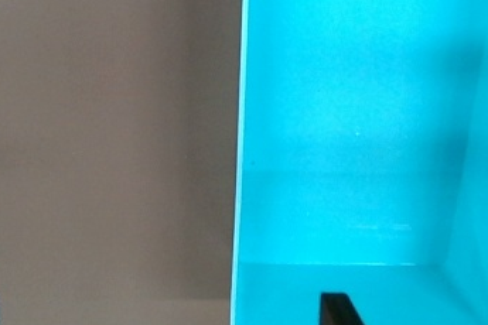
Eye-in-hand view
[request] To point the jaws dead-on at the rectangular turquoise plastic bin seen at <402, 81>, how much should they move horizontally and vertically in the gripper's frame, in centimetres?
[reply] right 20.0 centimeters / up 4.2 centimeters
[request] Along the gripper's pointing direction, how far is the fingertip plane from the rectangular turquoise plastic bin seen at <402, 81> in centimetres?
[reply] approx. 34.4 centimeters
